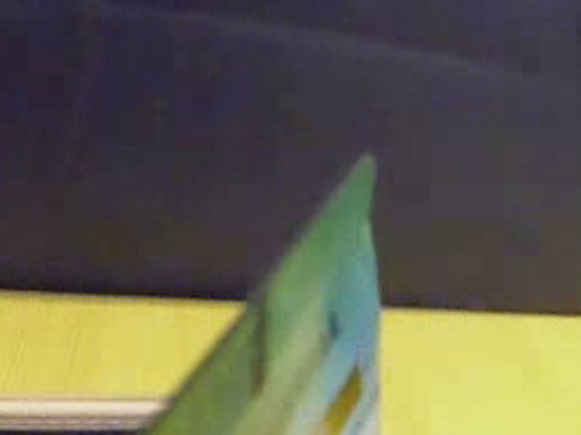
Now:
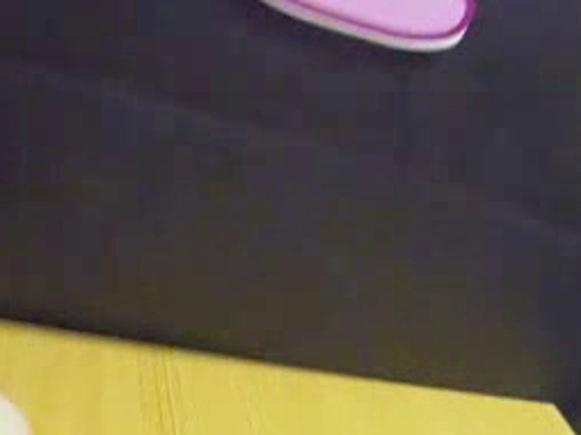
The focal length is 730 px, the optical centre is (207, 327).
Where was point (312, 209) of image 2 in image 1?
[509, 139]
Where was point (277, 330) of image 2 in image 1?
[486, 273]
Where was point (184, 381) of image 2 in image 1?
[400, 338]
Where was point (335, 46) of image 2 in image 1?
out of view
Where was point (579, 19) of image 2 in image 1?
out of view
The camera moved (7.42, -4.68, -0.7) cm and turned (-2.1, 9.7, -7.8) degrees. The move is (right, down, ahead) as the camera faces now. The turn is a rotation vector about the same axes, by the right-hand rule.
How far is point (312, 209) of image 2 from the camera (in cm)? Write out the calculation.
Match in image 1: (509, 139)
Lens distortion: too large to triangulate
Depth by eye ≈ 48.0 cm
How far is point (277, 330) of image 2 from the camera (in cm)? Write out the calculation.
Match in image 1: (486, 273)
Lens distortion: too large to triangulate
Depth by eye ≈ 57.4 cm
